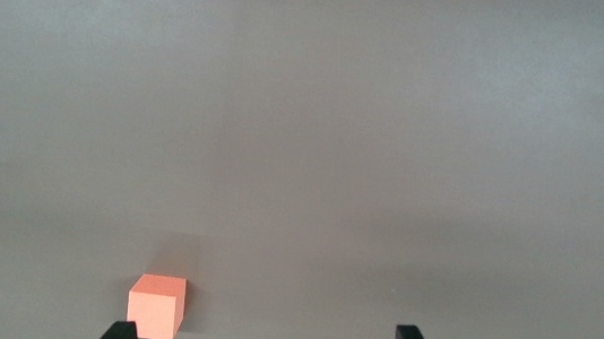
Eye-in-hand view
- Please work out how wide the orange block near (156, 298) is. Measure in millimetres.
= 74
